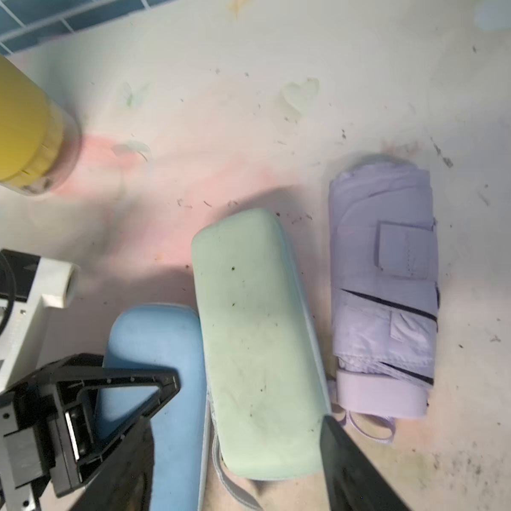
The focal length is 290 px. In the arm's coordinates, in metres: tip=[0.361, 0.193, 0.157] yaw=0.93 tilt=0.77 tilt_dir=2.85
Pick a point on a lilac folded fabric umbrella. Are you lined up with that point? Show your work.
Lilac folded fabric umbrella: at (386, 292)
Going straight down, the gripper lands at: (279, 388)
Error right in the image ~ 0.069 m
Error up in the image ~ 0.056 m
Image right, in the arm's axes = (cos(yaw), sin(yaw)) = (cos(0.93), sin(0.93)) = (0.598, 0.802)
Image up, in the arm's axes = (-sin(yaw), cos(yaw)) = (-0.802, 0.598)
Move = error right * image right + error up * image up = 0.069 * (0.598, 0.802) + 0.056 * (-0.802, 0.598) = (-0.004, 0.089) m
Target = tip + move = (0.361, 0.193) + (-0.004, 0.089) = (0.357, 0.282) m
Length of the move = sqrt((-0.004)**2 + 0.089**2) = 0.089 m
Lined up (within 0.02 m)? 0.089 >= 0.02, so no
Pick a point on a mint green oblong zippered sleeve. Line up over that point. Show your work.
Mint green oblong zippered sleeve: at (254, 345)
Going straight down, the gripper lands at: (279, 388)
Error right in the image ~ -0.017 m
Error up in the image ~ 0.024 m
Image right, in the arm's axes = (cos(yaw), sin(yaw)) = (cos(0.93), sin(0.93)) = (0.598, 0.802)
Image up, in the arm's axes = (-sin(yaw), cos(yaw)) = (-0.802, 0.598)
Move = error right * image right + error up * image up = -0.017 * (0.598, 0.802) + 0.024 * (-0.802, 0.598) = (-0.029, 0.001) m
Target = tip + move = (0.361, 0.193) + (-0.029, 0.001) = (0.332, 0.194) m
Length of the move = sqrt((-0.029)**2 + 0.001**2) = 0.029 m
Lined up already (within 0.02 m)? 0.029 >= 0.02, so no
